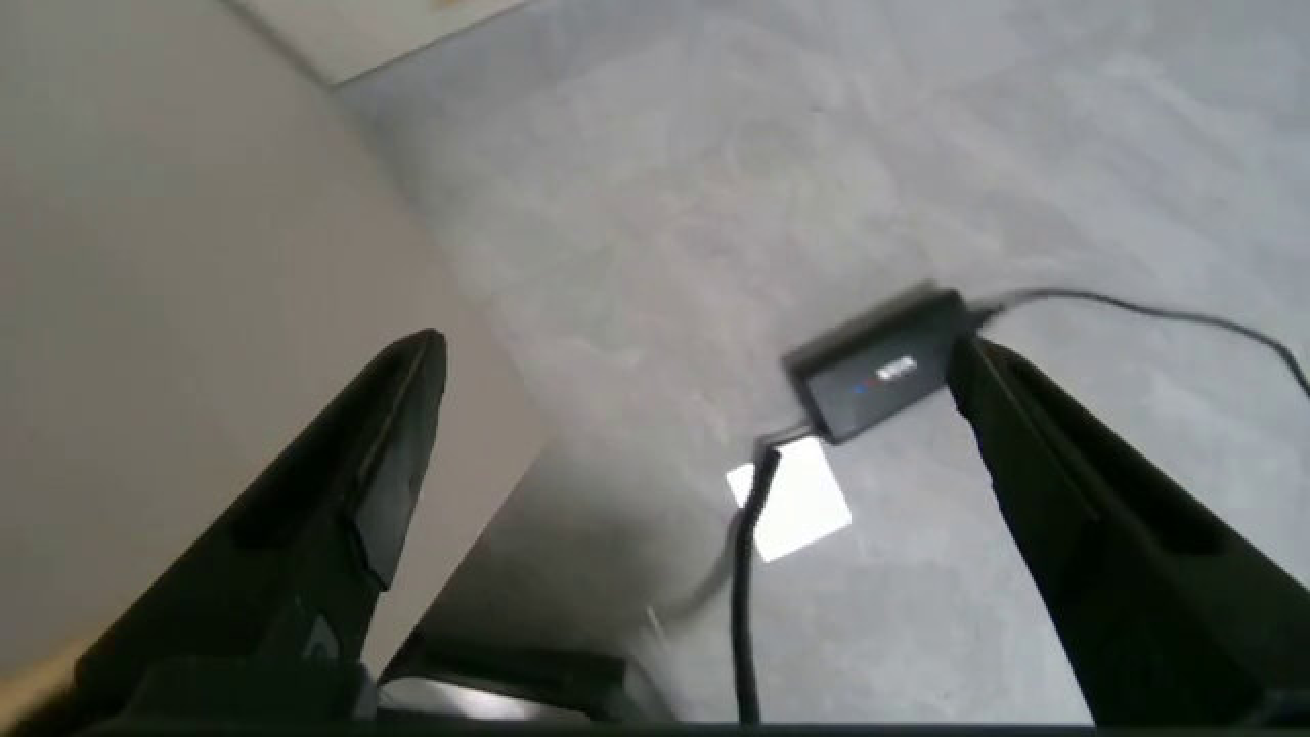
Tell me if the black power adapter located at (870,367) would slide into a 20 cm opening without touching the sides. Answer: Yes
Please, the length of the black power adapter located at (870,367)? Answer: Approx. 21.0 cm
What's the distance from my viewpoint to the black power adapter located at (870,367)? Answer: Approx. 72.0 cm
